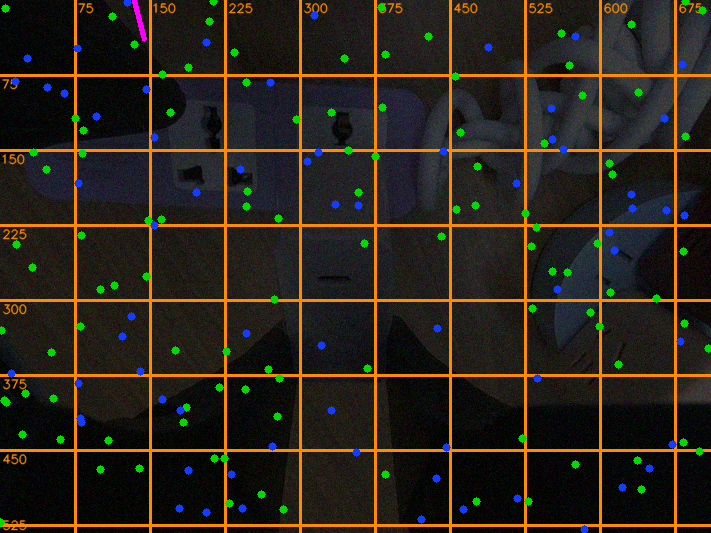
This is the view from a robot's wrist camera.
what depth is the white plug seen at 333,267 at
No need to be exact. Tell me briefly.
About 108 millimetres.

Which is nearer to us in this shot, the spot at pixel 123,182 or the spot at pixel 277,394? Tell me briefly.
Going with the spot at pixel 277,394.

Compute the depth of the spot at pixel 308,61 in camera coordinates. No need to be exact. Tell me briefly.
The depth is 183 millimetres.

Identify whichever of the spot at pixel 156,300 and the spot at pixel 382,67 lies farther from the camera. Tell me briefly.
The spot at pixel 156,300, by depth.

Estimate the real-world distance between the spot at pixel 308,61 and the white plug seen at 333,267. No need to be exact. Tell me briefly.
115 millimetres or so.

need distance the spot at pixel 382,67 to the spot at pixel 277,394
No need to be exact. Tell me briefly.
Close to 140 millimetres.

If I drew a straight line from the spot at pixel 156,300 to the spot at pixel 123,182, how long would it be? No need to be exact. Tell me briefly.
That's roughly 76 millimetres.

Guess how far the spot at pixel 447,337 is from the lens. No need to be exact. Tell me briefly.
Close to 228 millimetres.

